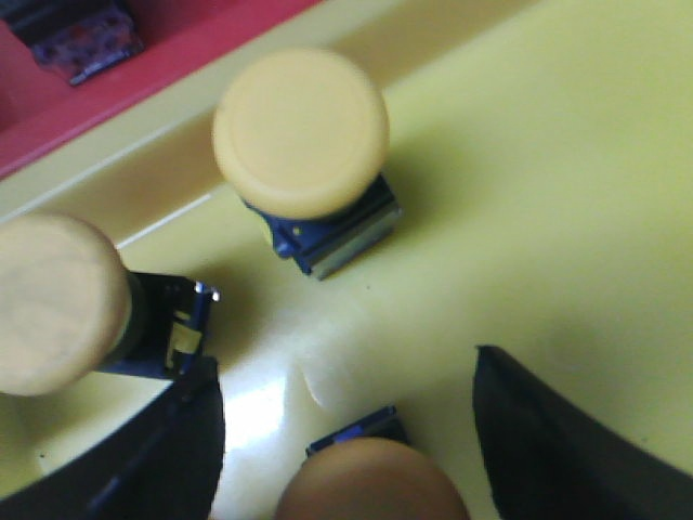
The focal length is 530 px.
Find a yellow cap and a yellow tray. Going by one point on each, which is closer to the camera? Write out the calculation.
Yellow cap: pixel (299, 132), depth ≈ 11.6 cm
Yellow tray: pixel (539, 165), depth ≈ 19.1 cm
Comparison: 11.6 < 19.1
Answer: yellow cap
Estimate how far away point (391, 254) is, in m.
0.187
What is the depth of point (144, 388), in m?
0.182
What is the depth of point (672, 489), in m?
0.064
